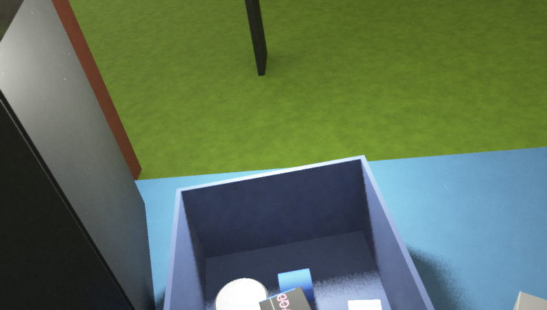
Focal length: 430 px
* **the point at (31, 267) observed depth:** 48.0 centimetres
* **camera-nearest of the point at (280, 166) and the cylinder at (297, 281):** the cylinder at (297, 281)
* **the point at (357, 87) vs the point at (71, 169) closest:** the point at (71, 169)
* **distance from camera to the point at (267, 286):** 70.3 centimetres
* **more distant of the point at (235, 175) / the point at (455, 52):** the point at (455, 52)
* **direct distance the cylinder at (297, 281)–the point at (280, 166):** 128.2 centimetres
